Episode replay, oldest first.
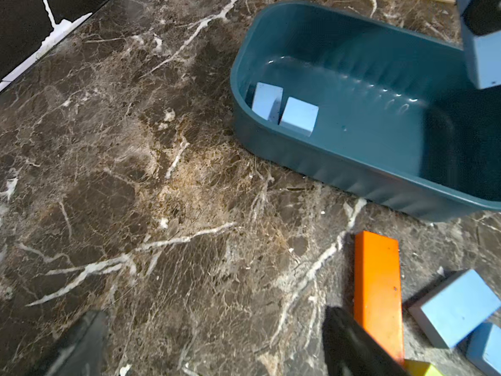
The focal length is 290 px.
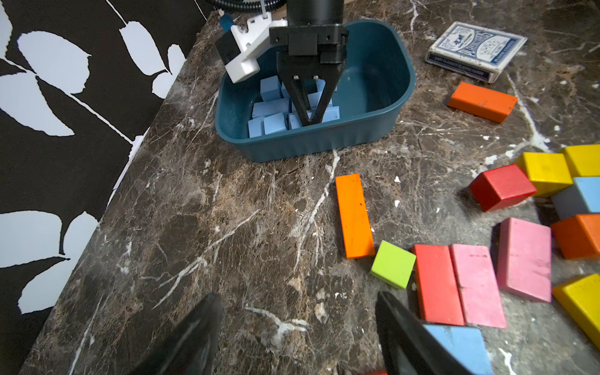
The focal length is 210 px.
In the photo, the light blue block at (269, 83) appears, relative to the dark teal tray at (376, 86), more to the left.
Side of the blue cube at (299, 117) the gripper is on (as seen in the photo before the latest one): left
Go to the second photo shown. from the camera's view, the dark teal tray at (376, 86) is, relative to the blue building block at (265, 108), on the right.
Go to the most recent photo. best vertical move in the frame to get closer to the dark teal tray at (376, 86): up
